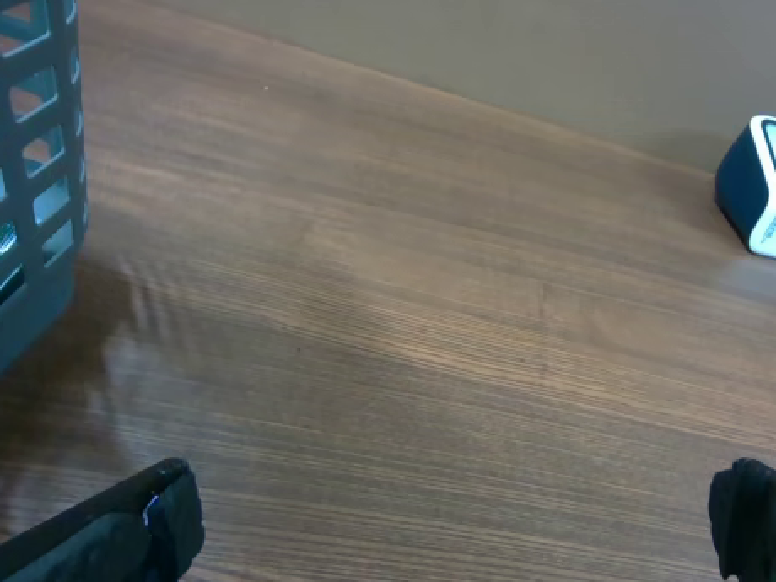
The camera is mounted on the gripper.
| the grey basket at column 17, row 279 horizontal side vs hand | left |
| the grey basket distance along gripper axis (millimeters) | 128 |
